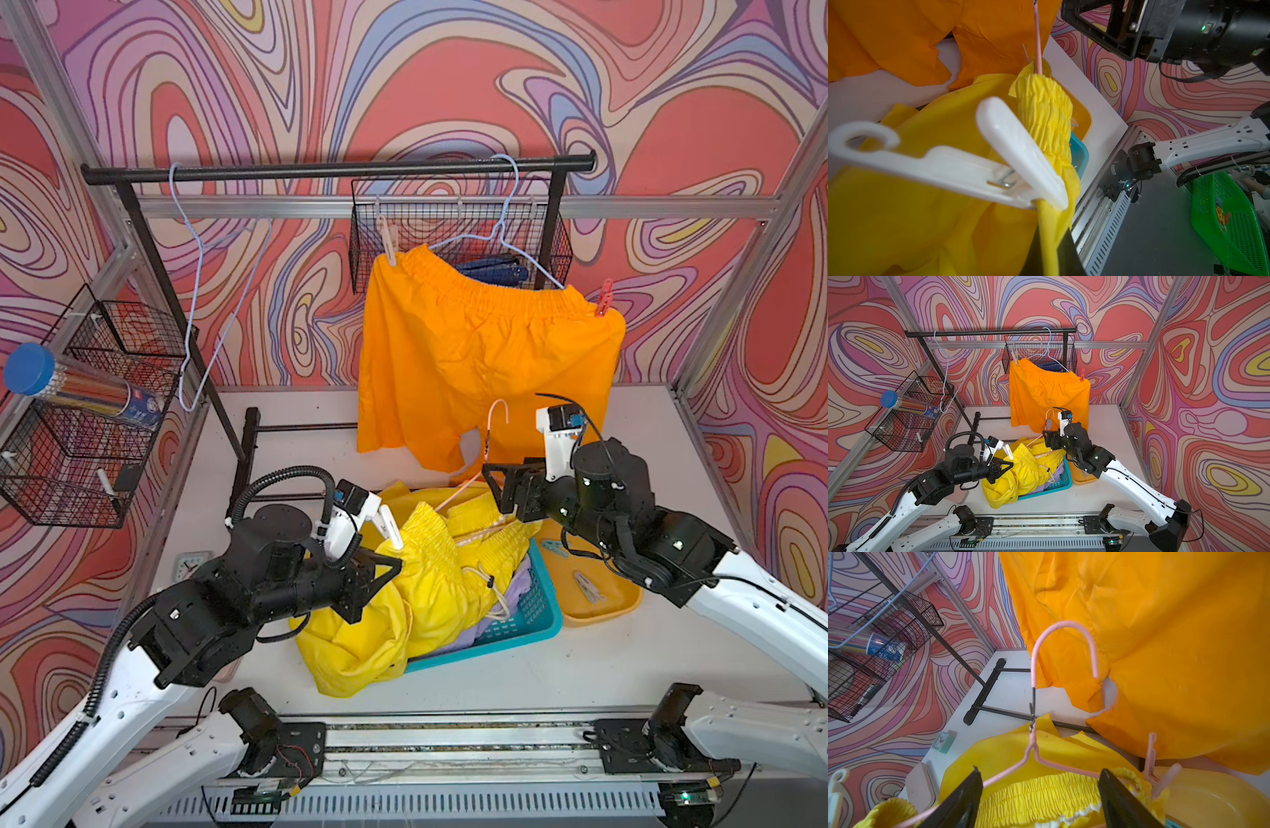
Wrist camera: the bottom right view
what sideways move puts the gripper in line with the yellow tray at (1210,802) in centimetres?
Something like 28.8 cm to the right.
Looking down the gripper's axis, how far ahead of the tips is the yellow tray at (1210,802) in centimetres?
Roughly 9.5 cm.
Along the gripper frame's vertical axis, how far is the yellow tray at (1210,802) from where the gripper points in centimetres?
A correction of 19.0 cm down.
